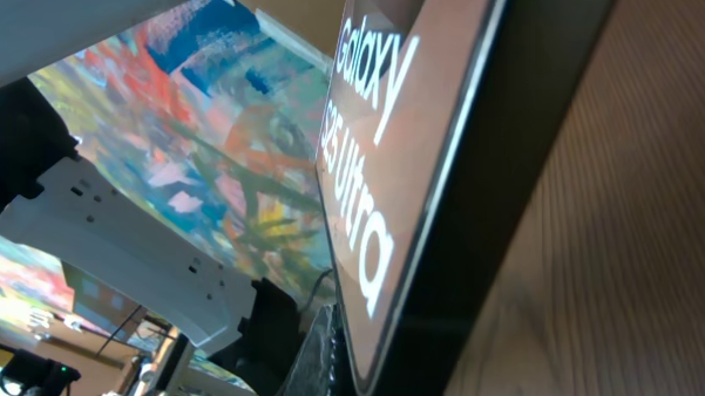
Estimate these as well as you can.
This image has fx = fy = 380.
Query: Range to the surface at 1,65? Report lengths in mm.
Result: 193mm
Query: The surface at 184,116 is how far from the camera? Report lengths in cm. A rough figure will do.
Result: 98cm
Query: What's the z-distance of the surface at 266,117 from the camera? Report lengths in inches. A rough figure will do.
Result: 37in
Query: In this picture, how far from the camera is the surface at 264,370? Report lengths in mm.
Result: 357mm
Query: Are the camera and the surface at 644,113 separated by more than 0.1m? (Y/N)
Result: Y
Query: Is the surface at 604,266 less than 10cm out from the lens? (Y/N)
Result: N
